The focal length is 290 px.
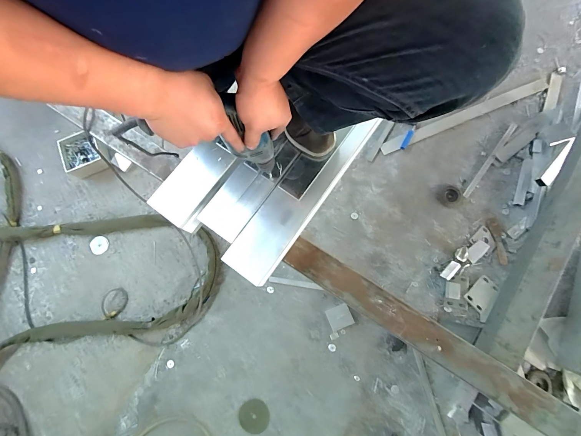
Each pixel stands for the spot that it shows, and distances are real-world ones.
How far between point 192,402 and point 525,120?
1.788 metres

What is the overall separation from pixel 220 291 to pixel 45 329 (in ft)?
2.338

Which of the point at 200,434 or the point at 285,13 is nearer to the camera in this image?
the point at 285,13

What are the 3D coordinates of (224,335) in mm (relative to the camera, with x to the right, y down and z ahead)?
(-258, 460, 1134)

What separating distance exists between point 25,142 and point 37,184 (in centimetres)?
22.9

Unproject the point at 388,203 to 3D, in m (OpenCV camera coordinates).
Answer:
(0.414, -0.063, 1.221)

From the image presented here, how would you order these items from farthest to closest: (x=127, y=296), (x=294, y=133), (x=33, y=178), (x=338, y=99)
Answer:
1. (x=33, y=178)
2. (x=127, y=296)
3. (x=294, y=133)
4. (x=338, y=99)

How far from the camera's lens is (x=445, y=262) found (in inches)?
45.70

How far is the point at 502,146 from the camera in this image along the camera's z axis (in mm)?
1231

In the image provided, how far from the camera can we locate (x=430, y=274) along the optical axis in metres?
1.158

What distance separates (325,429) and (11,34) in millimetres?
1251

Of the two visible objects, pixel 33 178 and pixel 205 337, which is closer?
pixel 205 337

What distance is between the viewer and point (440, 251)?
117.4cm

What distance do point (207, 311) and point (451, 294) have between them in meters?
0.966

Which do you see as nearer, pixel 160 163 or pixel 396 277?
pixel 160 163

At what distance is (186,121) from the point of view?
0.368 meters

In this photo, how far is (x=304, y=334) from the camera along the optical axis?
1.112m

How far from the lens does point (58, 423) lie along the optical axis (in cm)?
105.8

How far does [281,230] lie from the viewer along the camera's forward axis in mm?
639

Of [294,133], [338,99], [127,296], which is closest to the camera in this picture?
[338,99]

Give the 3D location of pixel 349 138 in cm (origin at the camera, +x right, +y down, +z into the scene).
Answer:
(14.2, -19.0, 69.0)

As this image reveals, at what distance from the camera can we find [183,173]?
2.243ft

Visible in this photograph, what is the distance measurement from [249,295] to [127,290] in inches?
19.40
